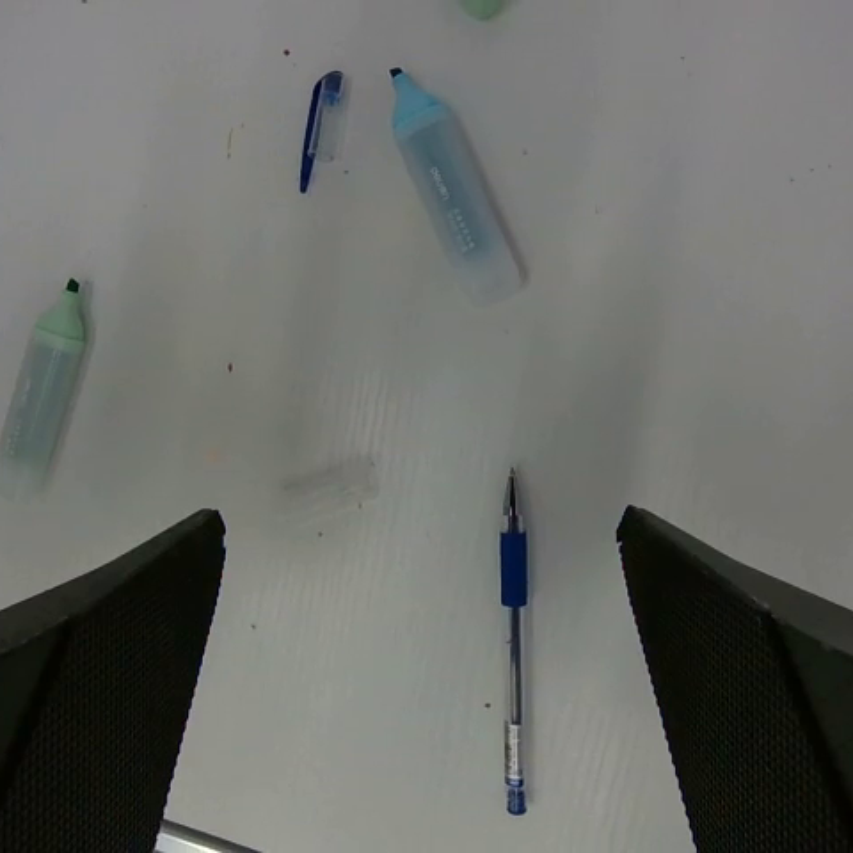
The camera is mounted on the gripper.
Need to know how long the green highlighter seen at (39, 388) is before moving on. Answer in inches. 4.1 in.
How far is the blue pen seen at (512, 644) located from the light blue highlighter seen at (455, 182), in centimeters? 18.5 cm.
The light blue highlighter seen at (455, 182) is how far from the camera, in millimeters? 272 mm.
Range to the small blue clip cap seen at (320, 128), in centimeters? 29.2 cm.
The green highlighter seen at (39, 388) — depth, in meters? 0.312 m.
